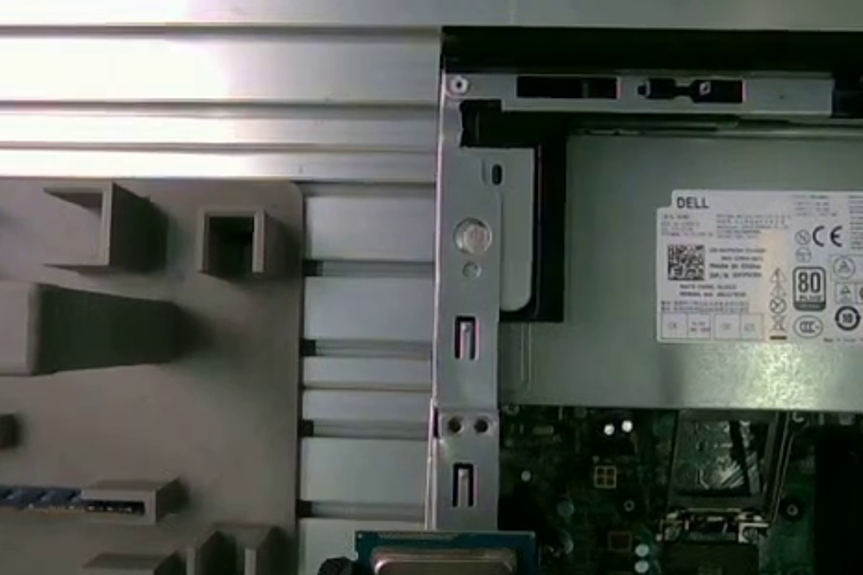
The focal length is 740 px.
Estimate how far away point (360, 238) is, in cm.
36.6
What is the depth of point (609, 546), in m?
0.333
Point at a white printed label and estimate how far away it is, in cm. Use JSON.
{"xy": [759, 268], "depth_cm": 20.2}
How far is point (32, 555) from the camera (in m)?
0.359
